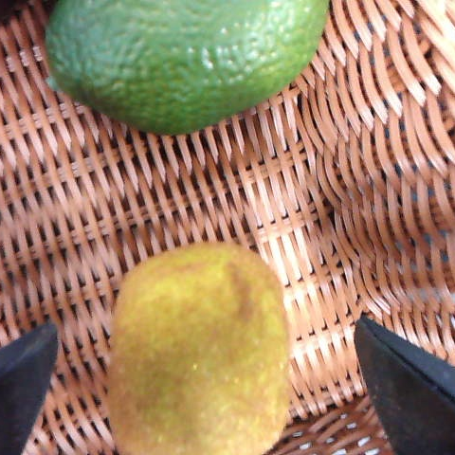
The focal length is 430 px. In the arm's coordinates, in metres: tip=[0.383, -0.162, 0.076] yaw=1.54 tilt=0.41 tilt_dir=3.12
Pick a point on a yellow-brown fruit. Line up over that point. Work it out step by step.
Yellow-brown fruit: at (198, 350)
Where the gripper would land: (211, 331)
Gap right in the picture ≈ -0.003 m
Gap up in the picture ≈ -0.002 m
Picture right, in the arm's axes = (cos(yaw), sin(yaw)) = (cos(1.54), sin(1.54)) = (0.031, 1.000)
Picture up, in the arm's axes = (-sin(yaw), cos(yaw)) = (-1.000, 0.031)
Move = gap right * picture right + gap up * picture up = -0.003 * (0.031, 1.000) + (-0.002) * (-1.000, 0.031) = (0.002, -0.003) m
Goal = tip + move = (0.383, -0.162) + (0.002, -0.003) = (0.385, -0.165) m
Length of the move = sqrt(0.002^2 + (-0.003)^2) = 0.004 m
Lined up before the move (within 0.02 m)? 0.004 < 0.02, so yes
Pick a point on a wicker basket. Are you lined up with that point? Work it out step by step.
Wicker basket: at (428, 189)
Where the gripper would land: (211, 331)
Gap right in the picture ≈ 0.063 m
Gap up in the picture ≈ 0.041 m
Picture right, in the arm's axes = (cos(yaw), sin(yaw)) = (cos(1.54), sin(1.54)) = (0.031, 1.000)
Picture up, in the arm's axes = (-sin(yaw), cos(yaw)) = (-1.000, 0.031)
Move = gap right * picture right + gap up * picture up = 0.063 * (0.031, 1.000) + 0.041 * (-1.000, 0.031) = (-0.039, 0.064) m
Goal = tip + move = (0.383, -0.162) + (-0.039, 0.064) = (0.344, -0.098) m
Length of the move = sqrt((-0.039)^2 + 0.064^2) = 0.075 m
Lined up (within 0.02 m)? 0.075 >= 0.02, so no
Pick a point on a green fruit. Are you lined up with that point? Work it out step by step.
Green fruit: at (181, 57)
Where the gripper would land: (211, 331)
Gap right in the picture ≈ -0.007 m
Gap up in the picture ≈ 0.074 m
Picture right, in the arm's axes = (cos(yaw), sin(yaw)) = (cos(1.54), sin(1.54)) = (0.031, 1.000)
Picture up, in the arm's axes = (-sin(yaw), cos(yaw)) = (-1.000, 0.031)
Move = gap right * picture right + gap up * picture up = -0.007 * (0.031, 1.000) + 0.074 * (-1.000, 0.031) = (-0.074, -0.005) m
Goal = tip + move = (0.383, -0.162) + (-0.074, -0.005) = (0.309, -0.167) m
Length of the move = sqrt((-0.074)^2 + (-0.005)^2) = 0.074 m
Lined up (within 0.02 m)? 0.074 >= 0.02, so no
